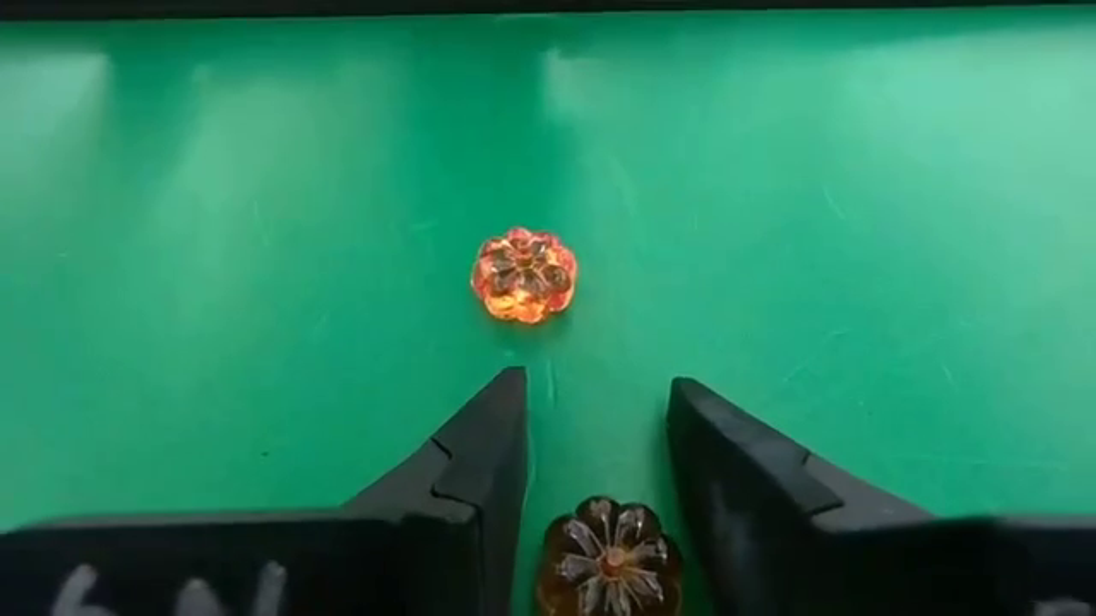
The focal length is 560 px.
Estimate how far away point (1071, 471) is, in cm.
10.3
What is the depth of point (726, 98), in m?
0.138
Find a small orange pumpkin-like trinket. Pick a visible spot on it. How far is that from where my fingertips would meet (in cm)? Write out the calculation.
Where the fingertips would meet: pixel (608, 403), depth ≈ 10.9 cm
Small orange pumpkin-like trinket: pixel (610, 562), depth ≈ 8.8 cm
Ahead = object depth − fingertip depth = 8.8 − 10.9 = -2.1 cm
Right of the fingertips ≈ -0.2 cm
Down from the fingertips ≈ 2.2 cm
Total distance = √(ahead² + right² + down²) = √((-2.1)² + (-0.2)² + 2.2²) = 3.0 cm
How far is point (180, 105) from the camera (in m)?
0.151
